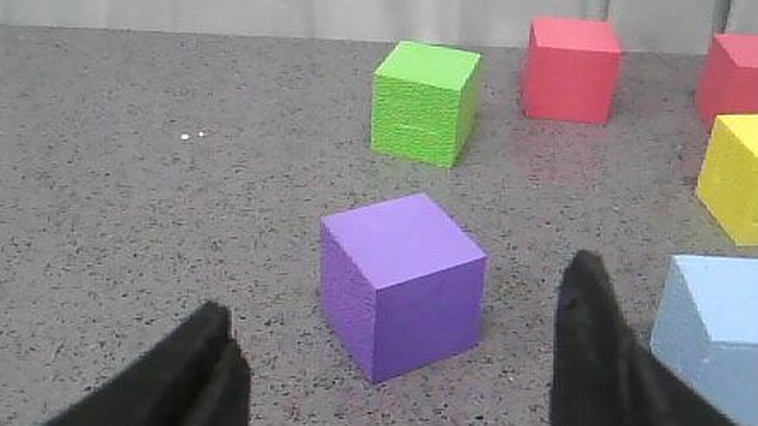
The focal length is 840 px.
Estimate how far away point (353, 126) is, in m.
0.616
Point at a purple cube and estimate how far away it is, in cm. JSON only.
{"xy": [404, 272], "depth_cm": 38.1}
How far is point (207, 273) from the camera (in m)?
0.465
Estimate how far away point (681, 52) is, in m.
0.768
